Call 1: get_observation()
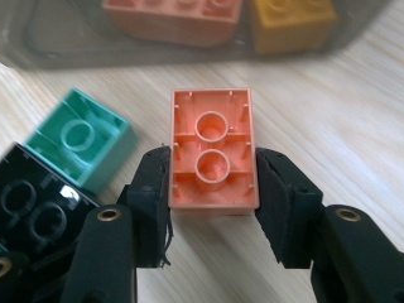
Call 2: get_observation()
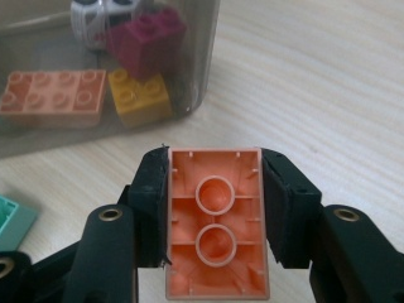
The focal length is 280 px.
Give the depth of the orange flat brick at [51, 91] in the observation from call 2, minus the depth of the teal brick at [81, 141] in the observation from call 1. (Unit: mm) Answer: 53 millimeters.
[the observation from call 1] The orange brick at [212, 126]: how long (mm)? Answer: 44 millimeters.
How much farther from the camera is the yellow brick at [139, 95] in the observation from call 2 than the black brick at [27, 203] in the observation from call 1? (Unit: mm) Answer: 61 millimeters.
